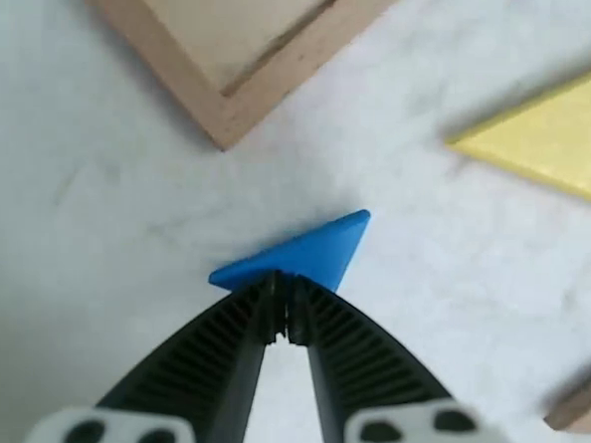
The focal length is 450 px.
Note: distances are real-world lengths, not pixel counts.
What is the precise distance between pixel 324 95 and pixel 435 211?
48mm

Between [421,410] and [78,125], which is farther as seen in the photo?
[78,125]

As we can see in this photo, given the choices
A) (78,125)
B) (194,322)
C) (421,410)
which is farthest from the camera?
(78,125)

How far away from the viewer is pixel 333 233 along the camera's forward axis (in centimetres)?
12.7

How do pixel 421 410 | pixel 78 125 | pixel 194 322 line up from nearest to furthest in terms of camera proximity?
pixel 421 410
pixel 194 322
pixel 78 125

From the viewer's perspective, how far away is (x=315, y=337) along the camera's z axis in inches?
4.01

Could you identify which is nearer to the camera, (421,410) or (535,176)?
(421,410)

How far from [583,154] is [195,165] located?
0.364ft

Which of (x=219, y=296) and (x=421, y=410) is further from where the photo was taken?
(x=219, y=296)

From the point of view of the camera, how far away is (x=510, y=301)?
0.458 feet

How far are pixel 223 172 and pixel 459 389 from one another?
0.329 ft

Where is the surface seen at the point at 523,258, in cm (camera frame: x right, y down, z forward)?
(7.1, 1.1, 13.8)

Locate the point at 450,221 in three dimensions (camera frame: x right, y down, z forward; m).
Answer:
(0.047, 0.000, 0.135)

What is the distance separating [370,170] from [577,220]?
0.067 metres

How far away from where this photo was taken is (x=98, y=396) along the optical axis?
0.135 meters

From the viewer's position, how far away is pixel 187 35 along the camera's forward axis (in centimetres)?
12.3

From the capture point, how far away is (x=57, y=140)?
0.125 m

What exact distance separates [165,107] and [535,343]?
0.134 metres

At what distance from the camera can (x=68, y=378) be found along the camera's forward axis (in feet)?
0.438

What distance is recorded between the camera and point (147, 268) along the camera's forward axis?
0.131 meters

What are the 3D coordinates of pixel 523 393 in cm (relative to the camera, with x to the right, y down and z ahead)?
(7.4, 5.6, 14.4)

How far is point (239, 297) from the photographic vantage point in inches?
4.47

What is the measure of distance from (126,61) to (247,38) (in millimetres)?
33
